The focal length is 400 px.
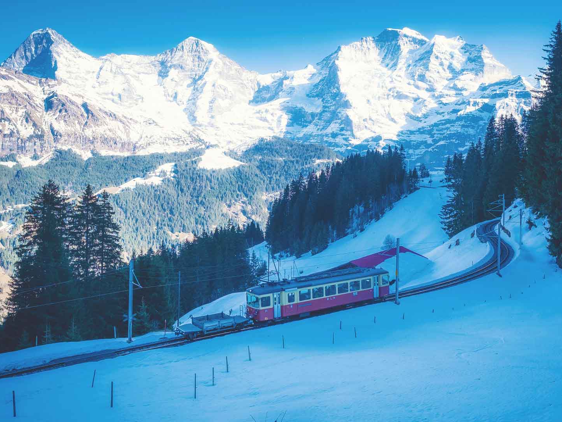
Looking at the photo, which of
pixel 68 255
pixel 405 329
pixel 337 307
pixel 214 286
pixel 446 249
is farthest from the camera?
pixel 214 286

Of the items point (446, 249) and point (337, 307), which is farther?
point (446, 249)

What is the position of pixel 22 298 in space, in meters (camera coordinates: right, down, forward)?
(-23.65, 8.03, 38.17)

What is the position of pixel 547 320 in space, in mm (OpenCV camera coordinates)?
(16821, 6937, 24125)

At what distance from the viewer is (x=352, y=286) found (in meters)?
36.1

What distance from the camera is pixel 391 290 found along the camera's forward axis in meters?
47.9

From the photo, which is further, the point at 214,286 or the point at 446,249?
the point at 214,286

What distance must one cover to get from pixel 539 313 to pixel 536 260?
16.9 m

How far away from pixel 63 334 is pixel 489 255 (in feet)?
158

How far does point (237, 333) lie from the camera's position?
99.0 ft

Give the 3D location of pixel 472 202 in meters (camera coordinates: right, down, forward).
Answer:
(38.41, -1.68, 77.51)

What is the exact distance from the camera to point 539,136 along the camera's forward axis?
148 ft

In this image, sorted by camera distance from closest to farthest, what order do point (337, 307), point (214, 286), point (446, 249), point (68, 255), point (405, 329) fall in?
point (405, 329) < point (337, 307) < point (68, 255) < point (446, 249) < point (214, 286)

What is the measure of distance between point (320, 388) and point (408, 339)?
970 cm

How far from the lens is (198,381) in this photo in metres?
21.0

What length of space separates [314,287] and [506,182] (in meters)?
50.5

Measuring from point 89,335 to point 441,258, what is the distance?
4723 centimetres

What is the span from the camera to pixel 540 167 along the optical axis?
141 ft

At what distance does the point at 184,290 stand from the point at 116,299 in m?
22.8

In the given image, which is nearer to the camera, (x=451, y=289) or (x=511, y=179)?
(x=451, y=289)

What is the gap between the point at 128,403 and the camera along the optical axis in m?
18.5

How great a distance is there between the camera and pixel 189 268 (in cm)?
7469

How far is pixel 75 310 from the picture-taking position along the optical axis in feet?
127
